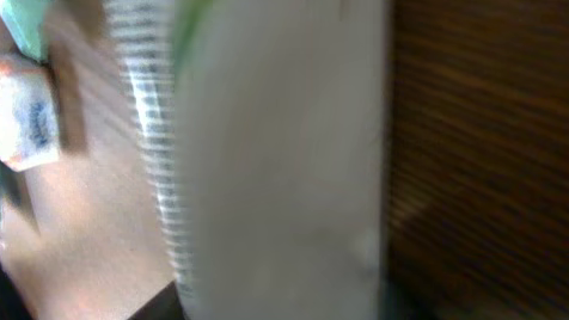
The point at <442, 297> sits 3.5 inches from the camera.
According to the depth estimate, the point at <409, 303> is 3.1 inches from the camera.
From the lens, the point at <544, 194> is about 2.7 inches away.
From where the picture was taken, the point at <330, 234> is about 3.3 inches away.
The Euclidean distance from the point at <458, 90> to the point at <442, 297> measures 1.8 inches.
